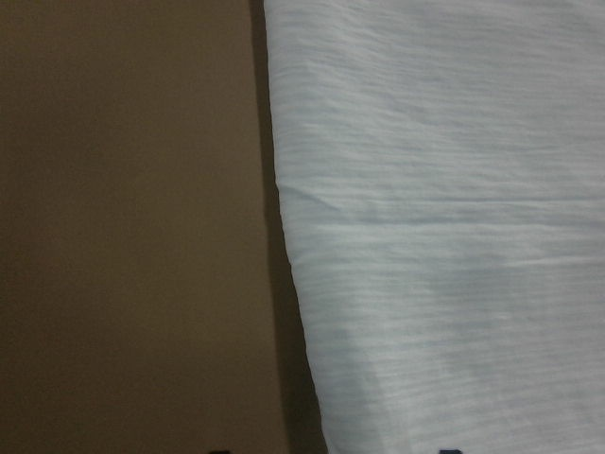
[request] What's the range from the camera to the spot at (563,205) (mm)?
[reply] Maybe 208 mm.
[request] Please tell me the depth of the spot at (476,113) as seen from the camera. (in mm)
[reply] Its depth is about 211 mm.
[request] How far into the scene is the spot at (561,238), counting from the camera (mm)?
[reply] Maybe 205 mm.
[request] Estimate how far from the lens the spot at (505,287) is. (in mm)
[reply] Around 196 mm.
